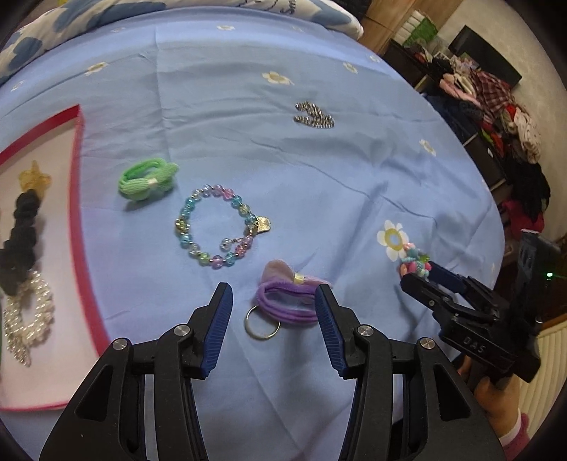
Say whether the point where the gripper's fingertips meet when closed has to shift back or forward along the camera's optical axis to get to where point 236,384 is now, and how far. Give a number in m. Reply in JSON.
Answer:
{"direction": "back", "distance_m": 0.018}

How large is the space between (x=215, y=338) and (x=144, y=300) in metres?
0.072

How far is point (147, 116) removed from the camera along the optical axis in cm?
18.7

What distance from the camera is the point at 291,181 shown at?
0.653 ft

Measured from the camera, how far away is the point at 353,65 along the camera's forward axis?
17.98 inches

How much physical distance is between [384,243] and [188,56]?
0.397 m

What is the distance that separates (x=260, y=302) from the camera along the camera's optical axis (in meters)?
0.137

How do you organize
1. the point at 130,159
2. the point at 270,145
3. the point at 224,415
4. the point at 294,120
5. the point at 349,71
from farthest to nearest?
the point at 349,71 > the point at 294,120 > the point at 270,145 > the point at 130,159 > the point at 224,415

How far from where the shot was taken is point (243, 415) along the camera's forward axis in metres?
0.102

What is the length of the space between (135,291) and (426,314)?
10.18 inches

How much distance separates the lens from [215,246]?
0.500 feet

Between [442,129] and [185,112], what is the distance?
669mm

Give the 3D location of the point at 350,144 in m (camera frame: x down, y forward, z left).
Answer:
(-0.115, 0.252, -0.098)

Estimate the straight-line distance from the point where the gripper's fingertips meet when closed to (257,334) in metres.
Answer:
0.033

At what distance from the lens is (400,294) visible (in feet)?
0.577

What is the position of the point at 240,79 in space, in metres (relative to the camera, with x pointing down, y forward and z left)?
(-0.223, 0.258, 0.049)

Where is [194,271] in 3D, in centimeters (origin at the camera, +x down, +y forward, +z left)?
(2.5, 14.1, 5.4)

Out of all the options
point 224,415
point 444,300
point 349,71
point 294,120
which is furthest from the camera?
point 349,71

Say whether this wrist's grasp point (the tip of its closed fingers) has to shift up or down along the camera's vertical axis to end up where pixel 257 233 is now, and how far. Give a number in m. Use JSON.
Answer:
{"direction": "up", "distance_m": 0.035}

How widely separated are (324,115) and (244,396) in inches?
13.03

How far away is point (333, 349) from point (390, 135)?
335 millimetres

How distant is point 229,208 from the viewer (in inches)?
6.66

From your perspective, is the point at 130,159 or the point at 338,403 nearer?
the point at 338,403

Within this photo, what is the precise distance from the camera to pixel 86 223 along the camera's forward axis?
0.127 m

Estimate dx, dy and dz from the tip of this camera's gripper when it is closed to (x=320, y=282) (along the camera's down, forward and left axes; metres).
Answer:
(-0.002, 0.013, -0.032)

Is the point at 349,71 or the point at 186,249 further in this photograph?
the point at 349,71

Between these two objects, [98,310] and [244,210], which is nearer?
[98,310]
